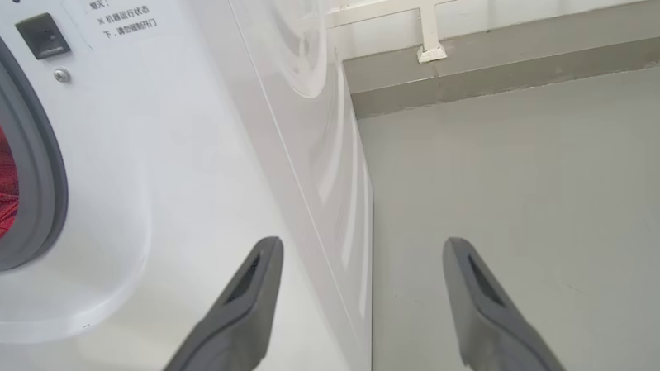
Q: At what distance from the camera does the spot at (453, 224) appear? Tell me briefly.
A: Approximately 65.0 centimeters.
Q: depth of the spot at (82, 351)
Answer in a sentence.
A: I'd estimate 38.0 centimeters.
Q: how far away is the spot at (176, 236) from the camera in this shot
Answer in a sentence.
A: It's about 27.8 centimeters away.
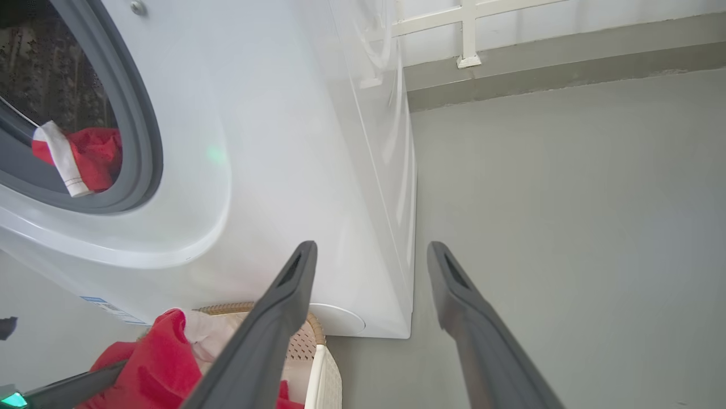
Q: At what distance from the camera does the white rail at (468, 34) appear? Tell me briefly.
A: Approximately 83.0 centimeters.
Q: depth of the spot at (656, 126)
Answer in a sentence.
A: I'd estimate 56.8 centimeters.
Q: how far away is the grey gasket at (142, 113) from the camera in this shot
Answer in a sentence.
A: It's about 19.5 centimeters away.
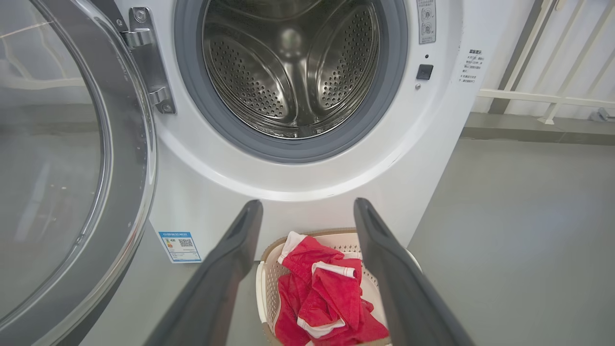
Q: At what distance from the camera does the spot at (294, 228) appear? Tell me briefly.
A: Approximately 51.1 centimeters.
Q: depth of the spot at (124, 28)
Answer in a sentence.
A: I'd estimate 26.2 centimeters.
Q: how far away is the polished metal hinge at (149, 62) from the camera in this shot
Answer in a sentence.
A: It's about 30.9 centimeters away.
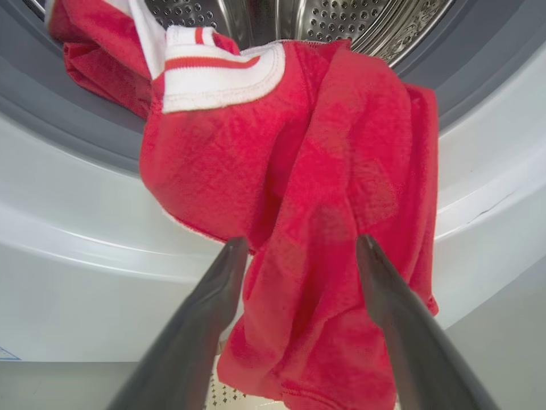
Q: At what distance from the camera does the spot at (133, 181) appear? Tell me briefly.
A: Approximately 17.1 centimeters.
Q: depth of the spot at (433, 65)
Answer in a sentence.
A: I'd estimate 15.8 centimeters.
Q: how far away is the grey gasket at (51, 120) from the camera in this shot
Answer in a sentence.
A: It's about 15.5 centimeters away.
